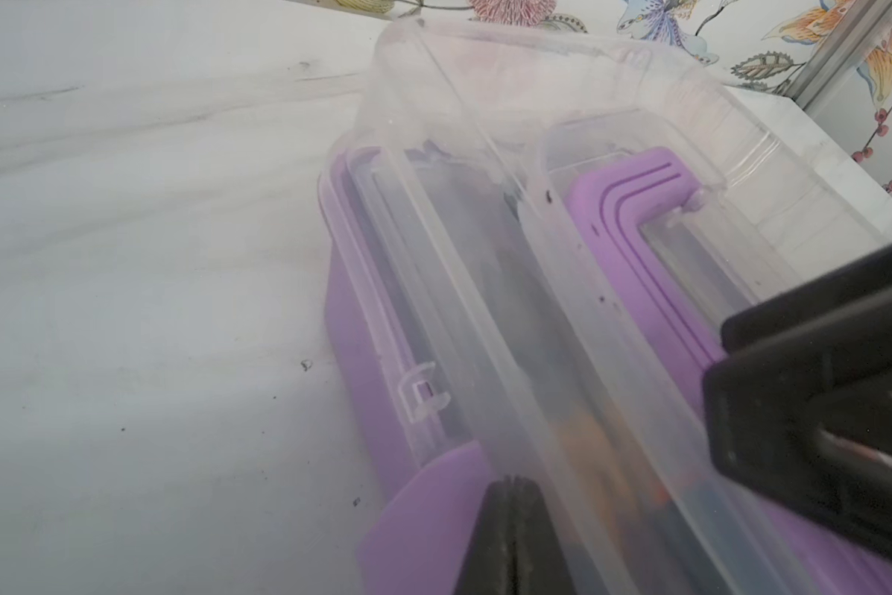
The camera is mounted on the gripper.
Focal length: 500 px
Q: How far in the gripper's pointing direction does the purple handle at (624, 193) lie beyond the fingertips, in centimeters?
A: Approximately 5.6 centimeters
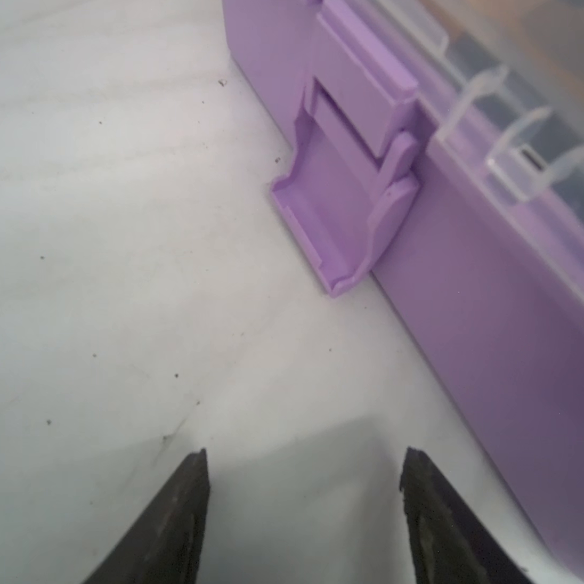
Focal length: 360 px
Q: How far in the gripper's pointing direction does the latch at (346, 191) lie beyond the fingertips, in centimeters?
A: Approximately 4.7 centimeters
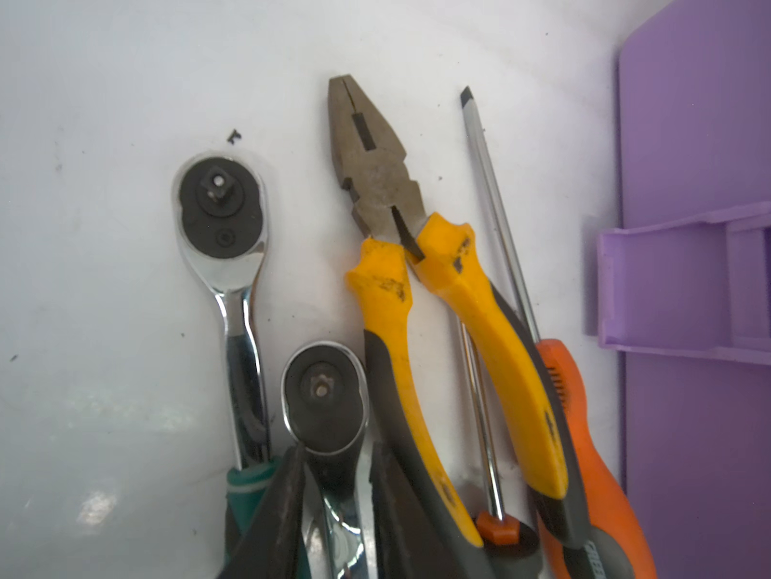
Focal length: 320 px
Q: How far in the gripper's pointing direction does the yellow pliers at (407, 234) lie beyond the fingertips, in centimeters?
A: Approximately 4.2 centimeters
